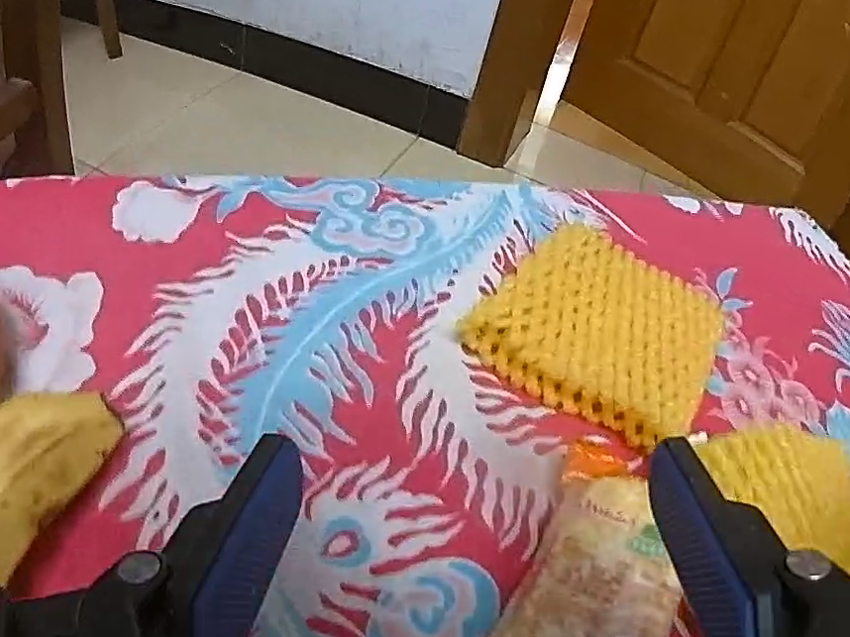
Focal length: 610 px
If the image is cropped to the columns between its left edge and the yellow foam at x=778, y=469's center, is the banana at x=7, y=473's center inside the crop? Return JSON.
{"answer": "yes"}
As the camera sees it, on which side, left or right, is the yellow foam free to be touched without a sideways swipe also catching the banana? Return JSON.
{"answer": "right"}
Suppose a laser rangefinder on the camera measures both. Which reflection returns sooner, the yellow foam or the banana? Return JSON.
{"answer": "the banana"}
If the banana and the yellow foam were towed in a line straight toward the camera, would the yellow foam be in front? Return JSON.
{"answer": "no"}
